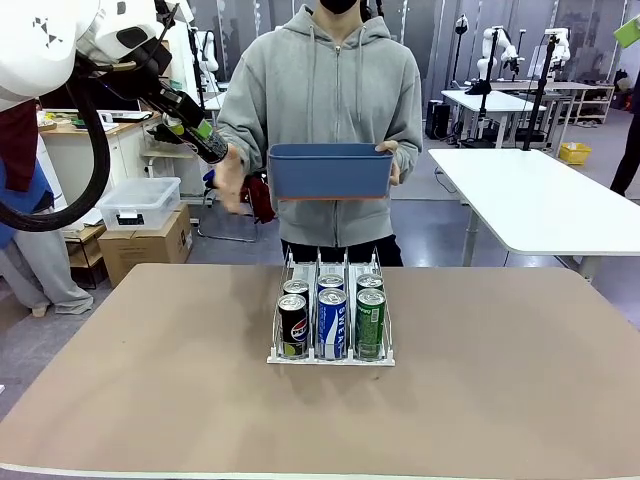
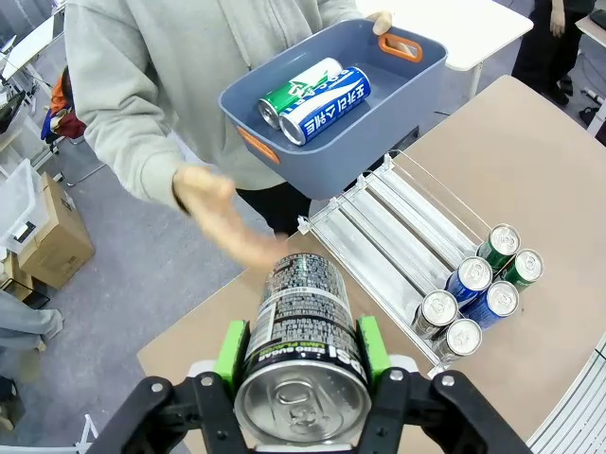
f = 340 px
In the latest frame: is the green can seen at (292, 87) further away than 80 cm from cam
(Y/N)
N

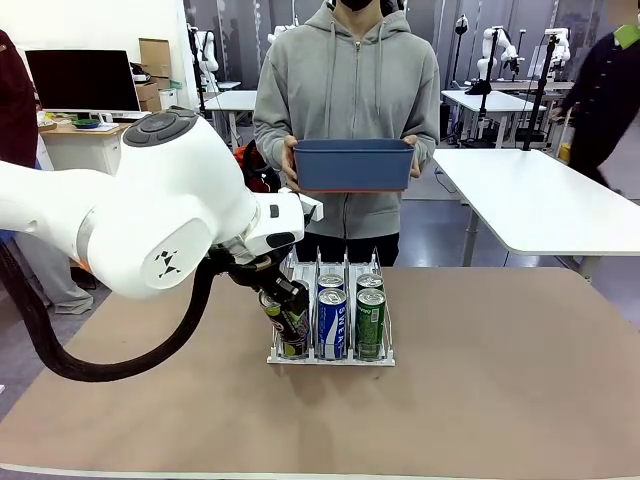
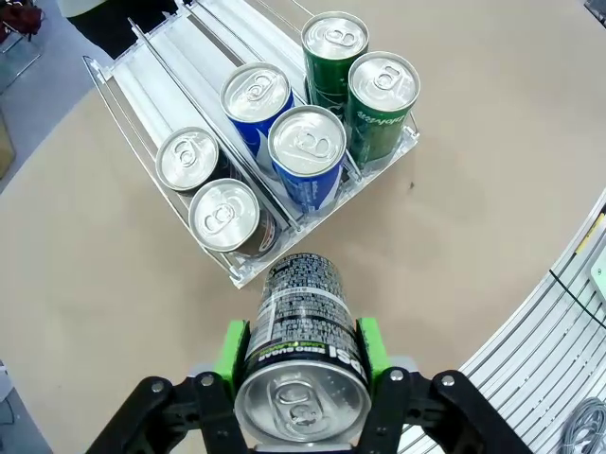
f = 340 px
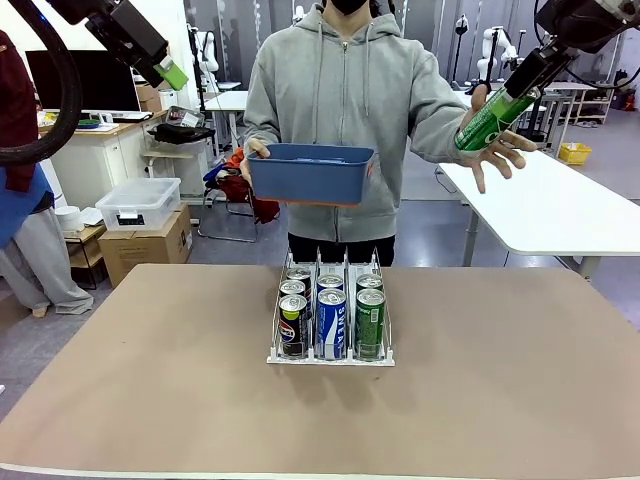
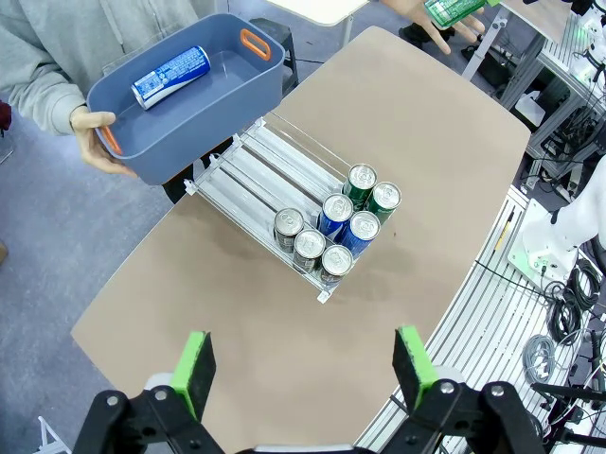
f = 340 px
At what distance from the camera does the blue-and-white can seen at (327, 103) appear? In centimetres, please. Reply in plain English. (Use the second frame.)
Seen from the camera, the blue-and-white can seen at (327, 103) lies at a depth of 43.9 cm.

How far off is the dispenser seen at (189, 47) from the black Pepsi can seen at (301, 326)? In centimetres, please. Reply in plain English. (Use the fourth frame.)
The direct distance between the black Pepsi can seen at (301, 326) and the dispenser seen at (189, 47) works out to 42.2 cm.

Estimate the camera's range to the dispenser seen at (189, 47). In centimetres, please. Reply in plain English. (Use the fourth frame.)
The range from the camera to the dispenser seen at (189, 47) is 39.6 cm.

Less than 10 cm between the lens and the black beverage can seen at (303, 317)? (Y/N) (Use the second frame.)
N

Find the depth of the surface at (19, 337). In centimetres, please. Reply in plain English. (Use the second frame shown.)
The estimated depth of the surface at (19, 337) from the camera is 132.1 cm.

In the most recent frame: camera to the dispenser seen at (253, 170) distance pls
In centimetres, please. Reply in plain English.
The distance from the camera to the dispenser seen at (253, 170) is 73.0 cm.

